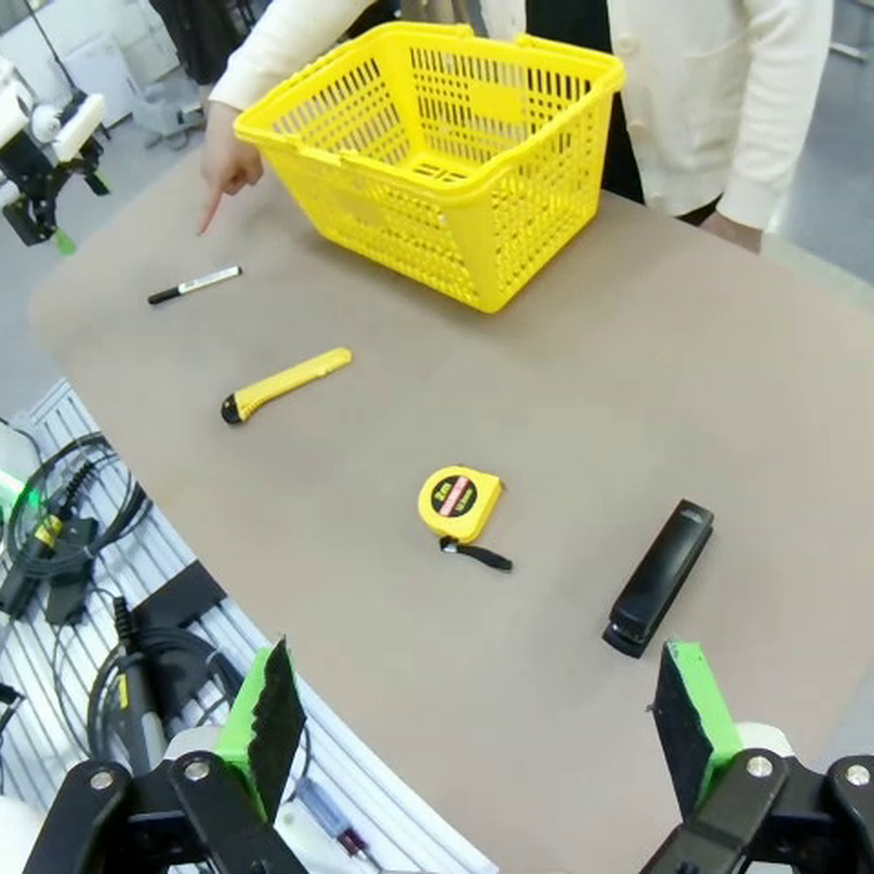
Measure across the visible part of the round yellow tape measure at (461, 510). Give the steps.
Physical span ≈ 7.2 cm
Edge pixels: (456, 467), (468, 554)
Apparent span = √((468 − 456)² + (554 − 467)²) = 88 px
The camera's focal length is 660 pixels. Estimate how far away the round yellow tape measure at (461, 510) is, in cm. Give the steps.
Depth = focal length × physical span / apparent span = 660 × 7.2 / 88 = 54.0 cm
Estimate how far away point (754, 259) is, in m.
0.62
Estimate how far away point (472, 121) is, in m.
0.72
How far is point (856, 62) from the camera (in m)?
2.36
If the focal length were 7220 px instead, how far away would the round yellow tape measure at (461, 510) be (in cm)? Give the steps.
Depth = focal length × physical span / apparent span = 7220 × 7.2 / 88 = 590.7 cm
